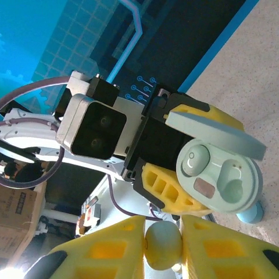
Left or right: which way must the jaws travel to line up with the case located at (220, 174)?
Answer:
Right.
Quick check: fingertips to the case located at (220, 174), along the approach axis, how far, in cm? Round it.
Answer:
5 centimeters.
